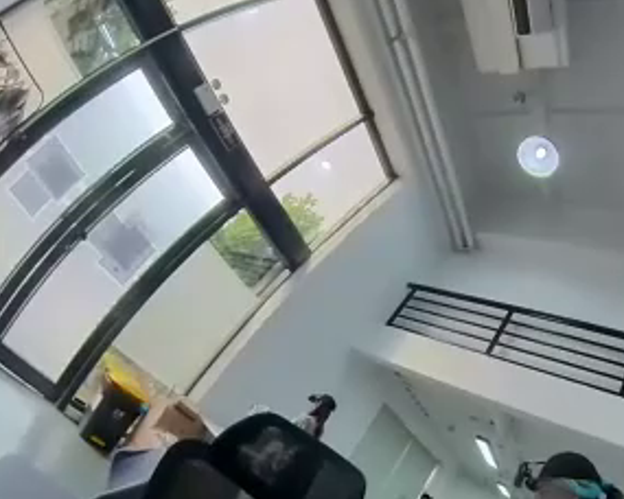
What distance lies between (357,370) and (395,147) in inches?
107.79

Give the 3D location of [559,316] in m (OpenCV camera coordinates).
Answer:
(2.452, 0.545, 2.695)

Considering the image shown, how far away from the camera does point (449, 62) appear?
410.9cm

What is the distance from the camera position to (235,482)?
0.561 m

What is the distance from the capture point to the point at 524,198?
446.5 cm

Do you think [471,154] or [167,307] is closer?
[167,307]

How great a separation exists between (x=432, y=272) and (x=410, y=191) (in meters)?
1.123

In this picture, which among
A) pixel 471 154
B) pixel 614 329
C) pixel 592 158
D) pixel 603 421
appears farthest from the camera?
pixel 471 154

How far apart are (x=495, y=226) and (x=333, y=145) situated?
7.945 feet

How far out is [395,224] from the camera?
408.4 centimetres

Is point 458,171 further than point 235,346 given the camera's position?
Yes

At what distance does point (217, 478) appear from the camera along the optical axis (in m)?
0.567

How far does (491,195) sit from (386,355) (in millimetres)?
3218

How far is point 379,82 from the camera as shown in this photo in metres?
3.731

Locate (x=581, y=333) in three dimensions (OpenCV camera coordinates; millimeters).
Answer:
(2544, 673, 2419)

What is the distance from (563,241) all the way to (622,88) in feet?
6.507

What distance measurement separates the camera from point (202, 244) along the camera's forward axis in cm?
313.5

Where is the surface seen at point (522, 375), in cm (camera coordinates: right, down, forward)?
(177.6, 103.2, 232.5)

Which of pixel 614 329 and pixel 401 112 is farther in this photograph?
pixel 401 112

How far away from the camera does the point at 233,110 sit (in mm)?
3207

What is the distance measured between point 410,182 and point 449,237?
1.041 metres

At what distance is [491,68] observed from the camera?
3214mm

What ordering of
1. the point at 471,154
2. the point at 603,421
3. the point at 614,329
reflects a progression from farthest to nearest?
the point at 471,154
the point at 614,329
the point at 603,421
